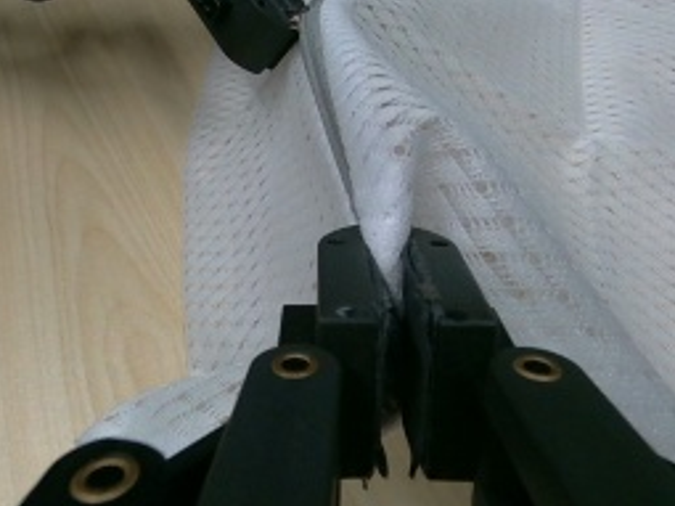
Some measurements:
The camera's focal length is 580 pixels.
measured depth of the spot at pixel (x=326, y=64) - 154 millimetres
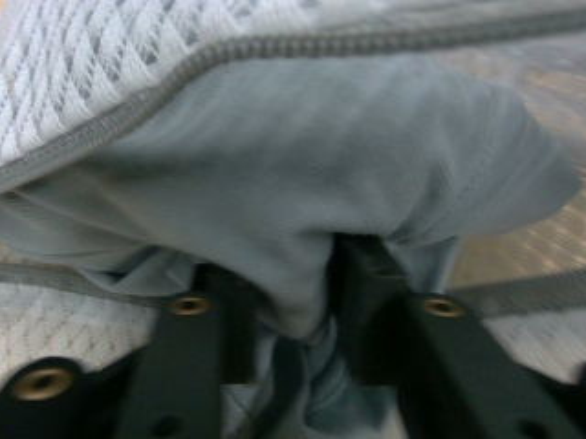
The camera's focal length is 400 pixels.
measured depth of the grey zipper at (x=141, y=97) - 63 millimetres
